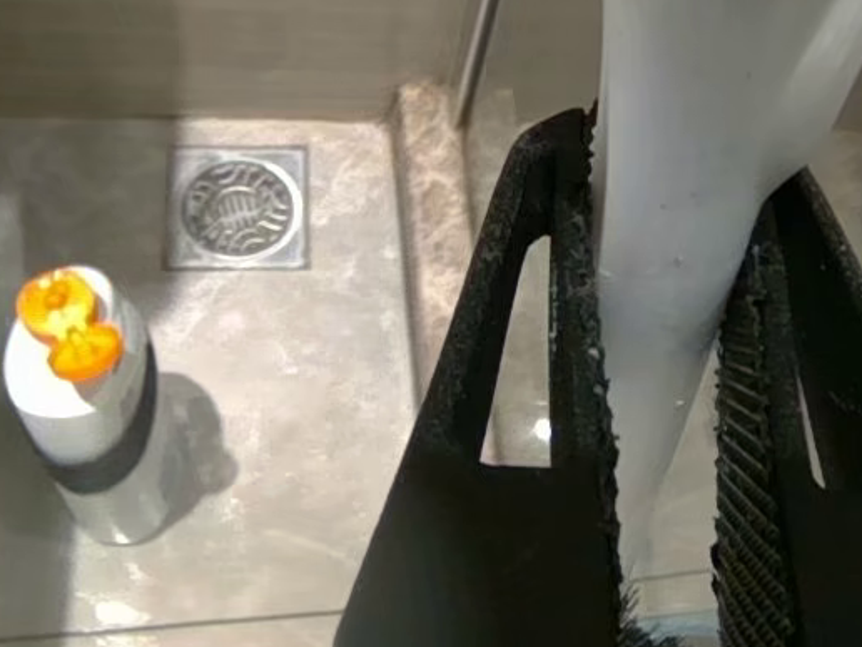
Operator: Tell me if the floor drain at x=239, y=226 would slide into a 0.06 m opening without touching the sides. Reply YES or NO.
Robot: NO
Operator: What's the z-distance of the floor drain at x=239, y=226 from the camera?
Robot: Roughly 0.783 m.
